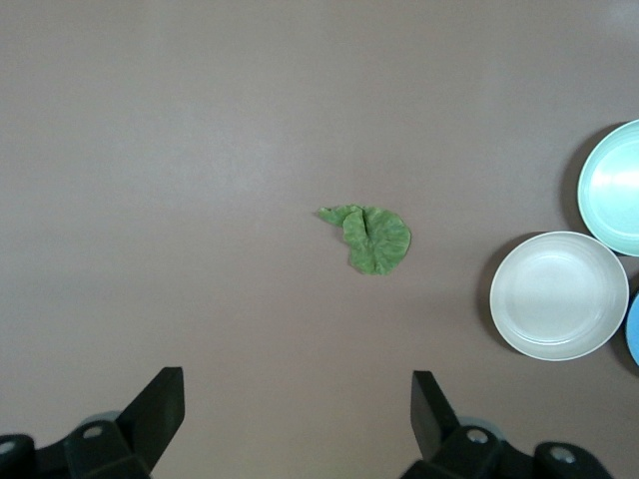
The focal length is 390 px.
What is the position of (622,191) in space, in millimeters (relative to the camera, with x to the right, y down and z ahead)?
(442, -78, 565)

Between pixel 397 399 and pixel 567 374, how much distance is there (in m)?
0.27

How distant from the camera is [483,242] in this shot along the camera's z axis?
59.5 centimetres

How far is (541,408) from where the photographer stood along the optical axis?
24.23 inches

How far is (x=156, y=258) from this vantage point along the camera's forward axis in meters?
0.64

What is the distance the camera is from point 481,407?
62.4 centimetres

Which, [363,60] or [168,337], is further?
[168,337]

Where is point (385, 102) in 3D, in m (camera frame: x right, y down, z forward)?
(0.096, -0.214, 0.584)

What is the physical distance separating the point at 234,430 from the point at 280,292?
0.26m

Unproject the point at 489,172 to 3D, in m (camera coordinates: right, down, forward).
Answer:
(0.253, -0.108, 0.582)

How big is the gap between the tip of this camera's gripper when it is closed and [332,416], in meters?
0.54

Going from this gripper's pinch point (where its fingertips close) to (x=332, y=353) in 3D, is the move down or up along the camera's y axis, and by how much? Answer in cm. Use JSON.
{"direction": "down", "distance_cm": 11.9}

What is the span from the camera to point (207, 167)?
2.029ft

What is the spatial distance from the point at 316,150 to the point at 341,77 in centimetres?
11.6

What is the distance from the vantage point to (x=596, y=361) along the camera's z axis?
600 mm

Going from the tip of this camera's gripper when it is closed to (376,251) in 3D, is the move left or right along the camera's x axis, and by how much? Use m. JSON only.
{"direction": "right", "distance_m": 0.095}

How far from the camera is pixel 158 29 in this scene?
60.0 centimetres

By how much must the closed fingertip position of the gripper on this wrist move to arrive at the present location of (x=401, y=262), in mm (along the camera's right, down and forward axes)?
(135, -32, 446)

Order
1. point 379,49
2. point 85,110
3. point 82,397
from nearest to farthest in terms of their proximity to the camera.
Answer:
1. point 379,49
2. point 85,110
3. point 82,397

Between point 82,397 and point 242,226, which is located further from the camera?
point 82,397

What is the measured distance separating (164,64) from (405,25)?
1.237 feet

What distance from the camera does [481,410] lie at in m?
0.62

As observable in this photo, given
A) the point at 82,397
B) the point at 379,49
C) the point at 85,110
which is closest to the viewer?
the point at 379,49

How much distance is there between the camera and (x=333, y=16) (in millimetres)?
576

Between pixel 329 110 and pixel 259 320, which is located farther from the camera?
pixel 259 320

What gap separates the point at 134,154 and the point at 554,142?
2.143ft

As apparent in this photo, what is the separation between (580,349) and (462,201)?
287mm
